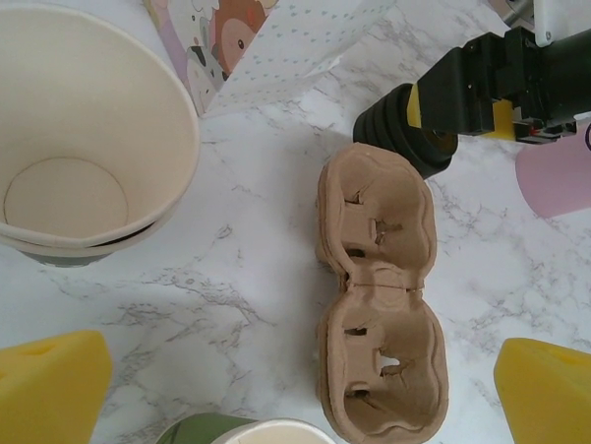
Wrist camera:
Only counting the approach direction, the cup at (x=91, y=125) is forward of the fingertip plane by 125 millimetres.
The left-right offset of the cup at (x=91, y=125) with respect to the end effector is 108 millimetres to the left.
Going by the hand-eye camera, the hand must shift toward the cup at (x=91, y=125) up.
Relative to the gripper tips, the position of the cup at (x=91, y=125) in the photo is higher.
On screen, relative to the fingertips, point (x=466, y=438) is lower.
